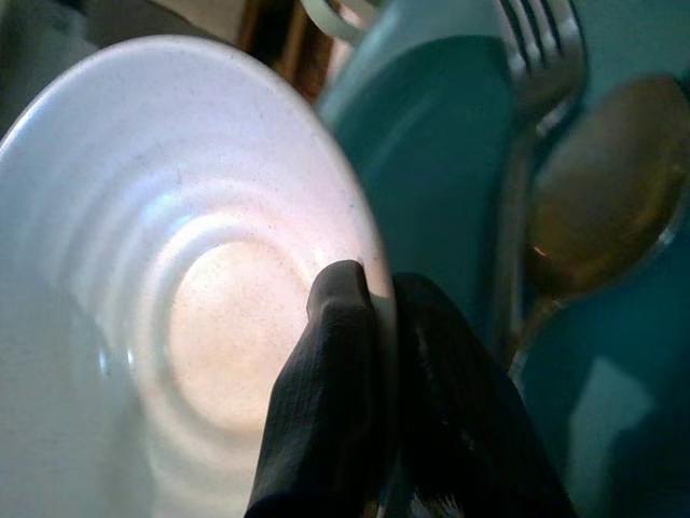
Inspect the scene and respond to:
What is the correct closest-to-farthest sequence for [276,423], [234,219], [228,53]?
[276,423], [228,53], [234,219]

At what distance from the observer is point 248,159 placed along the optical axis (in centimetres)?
12.9

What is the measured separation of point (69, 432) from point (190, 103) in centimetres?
12.0

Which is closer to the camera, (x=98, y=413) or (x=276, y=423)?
(x=276, y=423)

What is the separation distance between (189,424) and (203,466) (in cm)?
1.4

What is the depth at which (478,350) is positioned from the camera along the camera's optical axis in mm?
68

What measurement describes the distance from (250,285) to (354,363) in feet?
0.267

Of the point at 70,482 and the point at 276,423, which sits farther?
the point at 70,482

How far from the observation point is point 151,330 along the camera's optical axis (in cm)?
15.6

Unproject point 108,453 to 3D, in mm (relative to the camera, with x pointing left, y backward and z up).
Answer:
(81, -149, -69)

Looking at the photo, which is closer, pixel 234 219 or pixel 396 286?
pixel 396 286

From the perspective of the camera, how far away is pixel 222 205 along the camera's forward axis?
143 mm

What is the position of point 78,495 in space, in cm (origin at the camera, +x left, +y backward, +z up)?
(8.7, -14.3, -8.0)

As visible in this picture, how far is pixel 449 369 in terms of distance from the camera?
64 mm

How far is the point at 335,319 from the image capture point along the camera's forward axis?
7.2cm

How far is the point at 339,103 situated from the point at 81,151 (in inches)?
4.18

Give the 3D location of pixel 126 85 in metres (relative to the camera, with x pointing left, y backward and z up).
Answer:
(0.065, -0.129, 0.049)

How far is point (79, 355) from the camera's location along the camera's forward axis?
0.516 feet

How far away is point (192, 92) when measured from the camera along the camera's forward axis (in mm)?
123

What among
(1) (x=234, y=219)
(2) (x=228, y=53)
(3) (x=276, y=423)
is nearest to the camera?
(3) (x=276, y=423)

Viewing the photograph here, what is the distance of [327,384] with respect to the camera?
0.062 m

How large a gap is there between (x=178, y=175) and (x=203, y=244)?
0.080 feet

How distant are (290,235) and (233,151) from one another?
31mm
